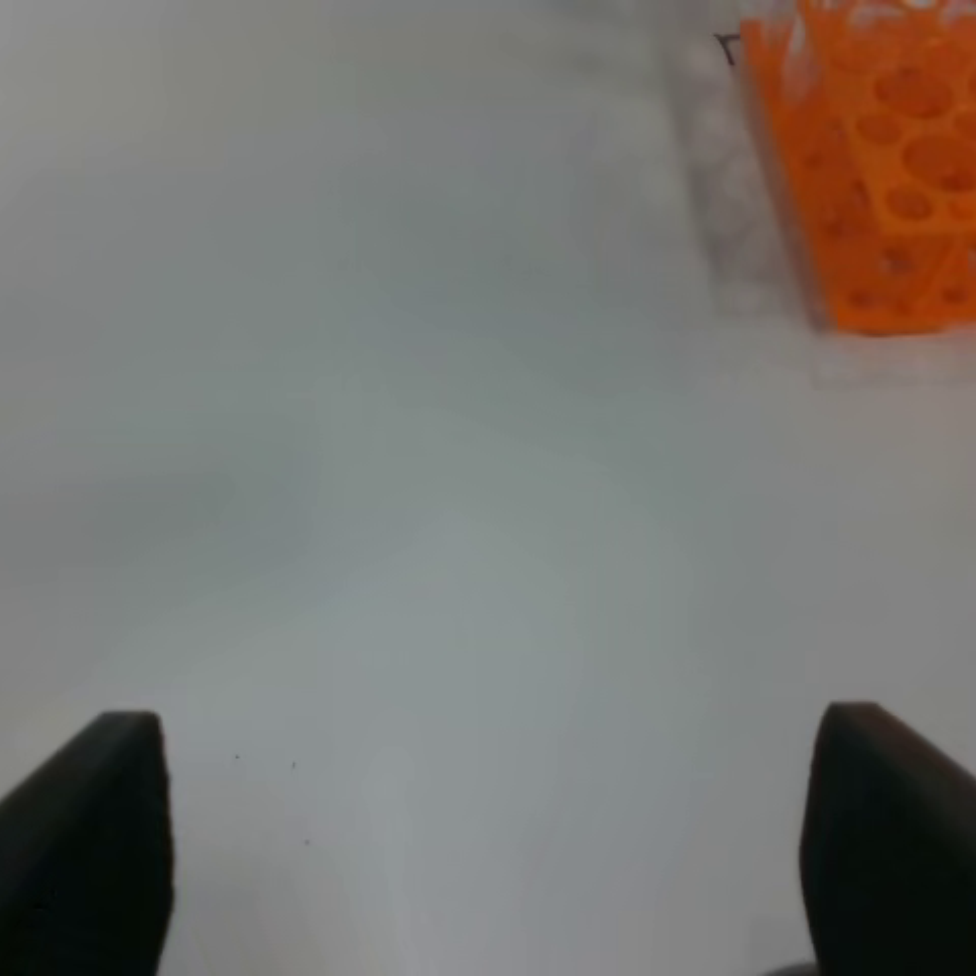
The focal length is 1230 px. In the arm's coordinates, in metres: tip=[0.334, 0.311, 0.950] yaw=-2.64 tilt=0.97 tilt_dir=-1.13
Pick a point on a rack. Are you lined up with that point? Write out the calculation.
Rack: at (936, 165)
Spot straight below the gripper: below the image
Gap right in the image ≈ 0.178 m
Gap up in the image ≈ 0.280 m
Image right, in the arm's axes = (cos(yaw), sin(yaw)) = (cos(-2.64), sin(-2.64)) = (-0.877, -0.481)
Image up, in the arm's axes = (-sin(yaw), cos(yaw)) = (0.481, -0.877)
Move = gap right * image right + gap up * image up = 0.178 * (-0.877, -0.481) + 0.280 * (0.481, -0.877) = (-0.021, -0.331) m
Goal = tip + move = (0.334, 0.311) + (-0.021, -0.331) = (0.313, -0.020) m
Distance to move = sqrt((-0.021)^2 + (-0.331)^2) = 0.332 m
Lined up (within 0.02 m)? 0.332 >= 0.02, so no
